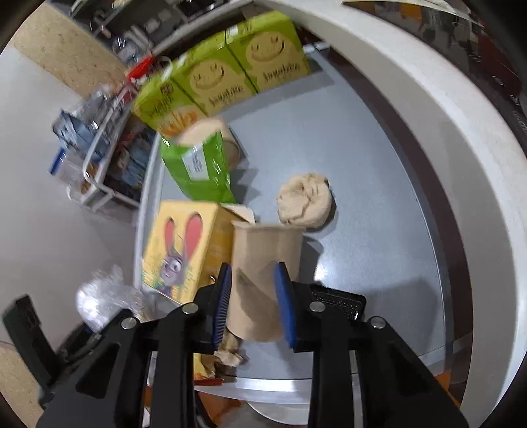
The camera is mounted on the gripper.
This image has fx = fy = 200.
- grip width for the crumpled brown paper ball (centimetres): 5.1
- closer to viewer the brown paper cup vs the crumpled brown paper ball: brown paper cup
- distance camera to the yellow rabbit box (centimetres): 15.8
